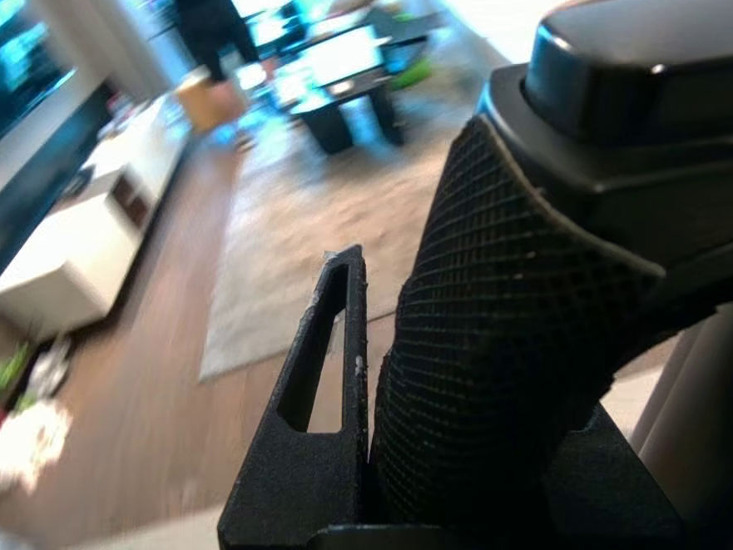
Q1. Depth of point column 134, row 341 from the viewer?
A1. approximately 2.45 m

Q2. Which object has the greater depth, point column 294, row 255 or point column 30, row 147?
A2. point column 30, row 147

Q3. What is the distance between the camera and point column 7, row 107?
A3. approximately 3.02 m

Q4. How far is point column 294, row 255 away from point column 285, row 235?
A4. approximately 0.21 m

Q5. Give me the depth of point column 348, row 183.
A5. approximately 2.81 m

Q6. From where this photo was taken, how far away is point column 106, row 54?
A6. approximately 4.25 m

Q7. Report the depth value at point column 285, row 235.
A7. approximately 2.64 m

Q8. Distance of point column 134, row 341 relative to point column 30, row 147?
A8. approximately 1.50 m

